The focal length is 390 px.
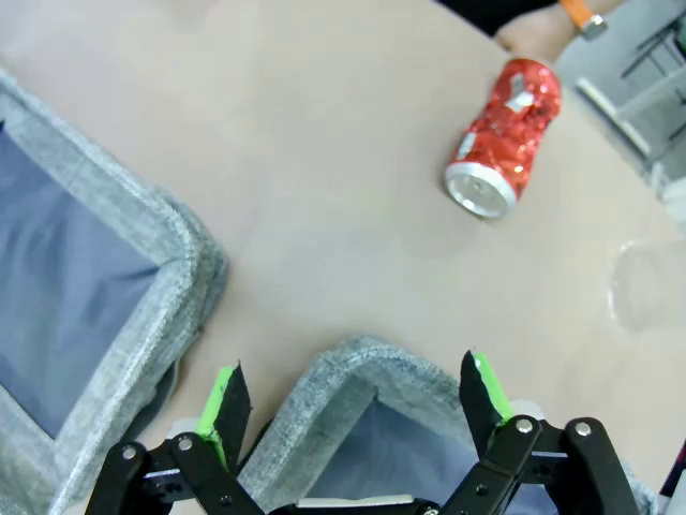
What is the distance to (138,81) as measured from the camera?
0.815 ft

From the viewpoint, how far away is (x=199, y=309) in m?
0.205

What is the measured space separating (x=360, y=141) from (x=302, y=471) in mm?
223

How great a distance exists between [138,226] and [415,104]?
0.213 metres

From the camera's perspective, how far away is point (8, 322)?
0.686 ft

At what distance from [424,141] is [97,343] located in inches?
10.52

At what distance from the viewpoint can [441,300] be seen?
0.257 meters

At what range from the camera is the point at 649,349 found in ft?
0.919

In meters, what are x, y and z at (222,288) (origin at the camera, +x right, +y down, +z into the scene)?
(-0.074, 0.014, 0.237)

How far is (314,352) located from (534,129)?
214mm

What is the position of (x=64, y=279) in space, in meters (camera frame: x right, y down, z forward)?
(-0.188, 0.010, 0.220)

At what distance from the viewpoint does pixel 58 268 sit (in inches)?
8.67

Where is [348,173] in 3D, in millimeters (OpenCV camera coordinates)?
(5, -62, 260)

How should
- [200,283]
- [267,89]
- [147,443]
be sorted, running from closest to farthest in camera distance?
[200,283] < [147,443] < [267,89]

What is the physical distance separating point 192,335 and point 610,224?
34.1 cm

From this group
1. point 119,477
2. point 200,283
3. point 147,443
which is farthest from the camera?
point 147,443

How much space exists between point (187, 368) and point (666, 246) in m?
0.441

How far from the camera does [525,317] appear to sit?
265 mm

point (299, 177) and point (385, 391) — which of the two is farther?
point (299, 177)

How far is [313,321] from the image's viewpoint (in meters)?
0.244

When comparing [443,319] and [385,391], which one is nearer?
[385,391]

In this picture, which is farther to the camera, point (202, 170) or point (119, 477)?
point (202, 170)

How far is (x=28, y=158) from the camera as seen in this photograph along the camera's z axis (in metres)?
0.223
